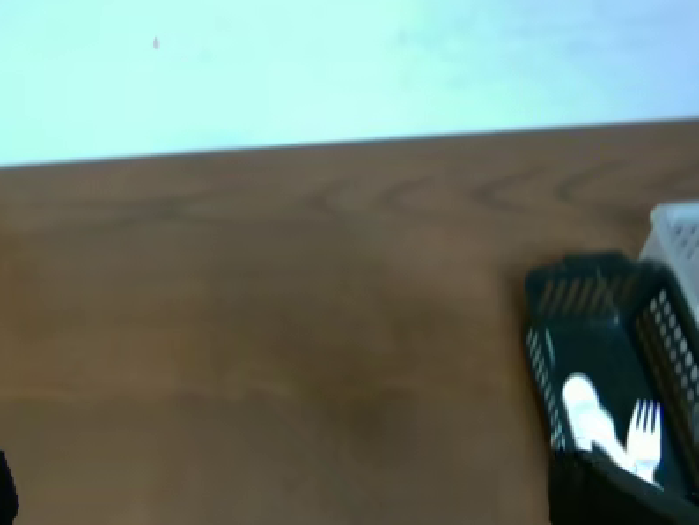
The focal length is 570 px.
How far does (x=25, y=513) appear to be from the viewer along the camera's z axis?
503mm

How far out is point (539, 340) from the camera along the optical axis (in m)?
0.550

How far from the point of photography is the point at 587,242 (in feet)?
2.188

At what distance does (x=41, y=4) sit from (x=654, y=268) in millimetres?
659

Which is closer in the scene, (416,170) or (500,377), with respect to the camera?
(500,377)

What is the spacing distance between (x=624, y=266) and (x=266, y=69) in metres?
0.428

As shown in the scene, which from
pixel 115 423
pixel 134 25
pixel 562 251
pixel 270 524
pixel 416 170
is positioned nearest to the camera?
pixel 270 524

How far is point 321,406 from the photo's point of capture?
1.848 feet

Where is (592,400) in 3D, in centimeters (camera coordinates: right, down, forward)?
(21.8, 12.6, 54.7)

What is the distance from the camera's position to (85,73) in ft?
2.138

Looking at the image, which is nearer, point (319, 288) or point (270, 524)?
point (270, 524)

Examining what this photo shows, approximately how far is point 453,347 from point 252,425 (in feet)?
0.711

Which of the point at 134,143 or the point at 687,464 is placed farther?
the point at 134,143

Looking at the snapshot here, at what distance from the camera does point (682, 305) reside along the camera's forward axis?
0.521 metres

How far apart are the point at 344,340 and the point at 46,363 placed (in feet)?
1.081

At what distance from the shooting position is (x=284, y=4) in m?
0.601

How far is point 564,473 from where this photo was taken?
95 millimetres

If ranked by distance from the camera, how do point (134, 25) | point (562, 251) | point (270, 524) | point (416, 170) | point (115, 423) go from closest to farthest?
point (270, 524), point (115, 423), point (134, 25), point (562, 251), point (416, 170)

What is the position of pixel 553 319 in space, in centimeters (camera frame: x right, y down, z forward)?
(20.0, 5.7, 59.9)

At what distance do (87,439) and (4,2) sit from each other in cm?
47.1

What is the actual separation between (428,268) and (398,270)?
3.3 cm

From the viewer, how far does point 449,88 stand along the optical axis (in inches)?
28.00

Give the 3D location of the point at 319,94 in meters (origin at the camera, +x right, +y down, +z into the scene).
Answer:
(-0.039, -0.205, 0.704)
